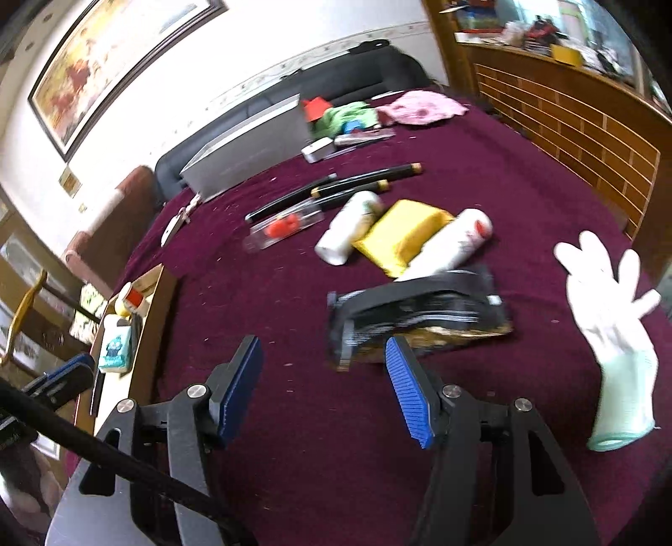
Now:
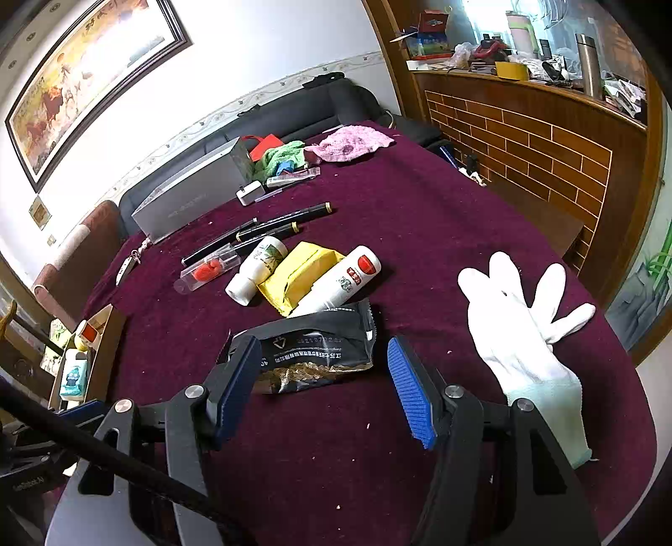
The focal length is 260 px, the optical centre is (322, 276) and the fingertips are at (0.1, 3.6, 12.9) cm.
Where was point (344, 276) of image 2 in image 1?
[463, 237]
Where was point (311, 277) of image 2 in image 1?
[422, 237]
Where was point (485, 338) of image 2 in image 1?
[586, 310]
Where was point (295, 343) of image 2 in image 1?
[422, 306]
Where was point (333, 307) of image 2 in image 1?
[453, 269]
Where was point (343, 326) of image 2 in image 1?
[473, 289]
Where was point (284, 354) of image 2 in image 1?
[407, 318]
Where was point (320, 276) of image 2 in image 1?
[430, 236]
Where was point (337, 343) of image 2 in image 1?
[471, 306]
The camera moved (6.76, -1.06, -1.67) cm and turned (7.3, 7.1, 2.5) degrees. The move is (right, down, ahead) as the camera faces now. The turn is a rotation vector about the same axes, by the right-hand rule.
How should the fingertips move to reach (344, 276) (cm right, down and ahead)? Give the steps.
Match in image 1: (463, 237)
Lens distortion: too large to triangulate
Estimated depth ≈ 21.4 cm
Right of the camera = (x − centre x) × depth / focal length = (344 − 322) × 21.4 / 260 = 1.8 cm
Down from the camera = (y − centre y) × depth / focal length = (276 − 276) × 21.4 / 260 = 0.0 cm
Offset = (right, down, depth) − fingertips = (1.8, 0.0, 21.4) − (0.1, 3.6, 12.9) = (1.7, -3.6, 8.5) cm
Would closing now pinch that exact spot? no
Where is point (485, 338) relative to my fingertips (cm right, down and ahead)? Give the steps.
Match in image 1: (586, 310)
Lens distortion: too large to triangulate
Estimated depth ≈ 14.6 cm
Right of the camera ≈ 11.0 cm
Down from the camera ≈ 4.2 cm
Offset = (right, down, depth) − fingertips = (11.0, 4.2, 14.6) − (0.1, 3.6, 12.9) = (10.9, 0.6, 1.7) cm
Would closing now pinch that exact spot? no
